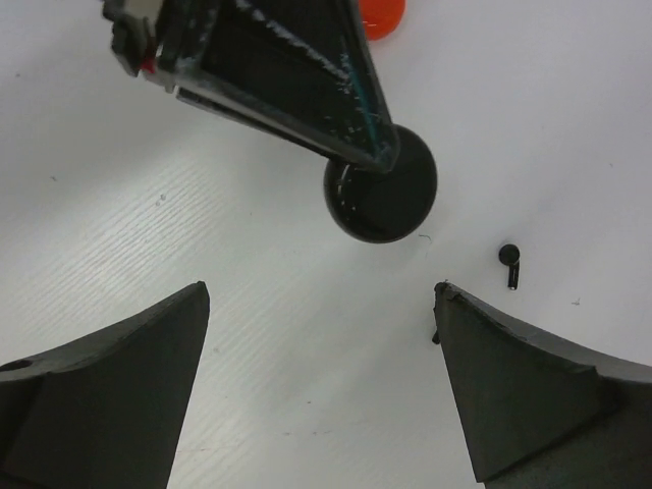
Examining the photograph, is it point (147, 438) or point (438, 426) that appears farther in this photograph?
point (438, 426)

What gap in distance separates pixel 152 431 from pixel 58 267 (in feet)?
0.635

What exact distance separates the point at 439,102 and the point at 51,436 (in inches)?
11.16

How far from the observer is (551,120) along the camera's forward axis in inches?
11.47

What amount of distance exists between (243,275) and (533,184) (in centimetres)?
21.6

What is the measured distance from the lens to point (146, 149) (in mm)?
255

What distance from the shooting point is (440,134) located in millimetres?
280

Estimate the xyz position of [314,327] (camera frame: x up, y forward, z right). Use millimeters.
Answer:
(-54, 265, -8)

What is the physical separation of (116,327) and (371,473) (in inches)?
9.03

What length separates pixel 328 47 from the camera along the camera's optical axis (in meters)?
0.125

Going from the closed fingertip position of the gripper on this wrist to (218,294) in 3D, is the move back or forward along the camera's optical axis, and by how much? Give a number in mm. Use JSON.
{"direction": "forward", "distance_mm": 108}

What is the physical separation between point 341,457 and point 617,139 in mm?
308

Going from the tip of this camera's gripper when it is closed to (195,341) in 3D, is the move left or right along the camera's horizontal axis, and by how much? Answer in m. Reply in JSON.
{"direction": "left", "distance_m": 0.042}

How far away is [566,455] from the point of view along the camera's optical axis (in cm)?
7.1

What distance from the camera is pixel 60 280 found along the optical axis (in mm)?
246

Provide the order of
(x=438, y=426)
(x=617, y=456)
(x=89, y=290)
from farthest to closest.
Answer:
(x=438, y=426)
(x=89, y=290)
(x=617, y=456)

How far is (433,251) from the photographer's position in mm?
277

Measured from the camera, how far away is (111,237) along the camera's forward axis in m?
0.251

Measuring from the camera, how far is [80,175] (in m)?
0.249

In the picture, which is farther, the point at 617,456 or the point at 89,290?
the point at 89,290

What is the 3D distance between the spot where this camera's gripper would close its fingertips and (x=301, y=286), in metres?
0.116

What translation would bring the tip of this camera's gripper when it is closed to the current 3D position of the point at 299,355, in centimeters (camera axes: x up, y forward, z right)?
(-5.5, 11.3, -1.6)

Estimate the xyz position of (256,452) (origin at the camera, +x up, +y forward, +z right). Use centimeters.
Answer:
(-13.5, 25.7, -4.5)

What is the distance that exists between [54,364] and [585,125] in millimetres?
349

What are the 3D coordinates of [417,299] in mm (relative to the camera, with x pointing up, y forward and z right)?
(-37, 274, 63)

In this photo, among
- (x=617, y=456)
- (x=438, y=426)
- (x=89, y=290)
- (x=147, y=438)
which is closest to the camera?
(x=617, y=456)

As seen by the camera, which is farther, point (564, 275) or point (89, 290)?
point (564, 275)
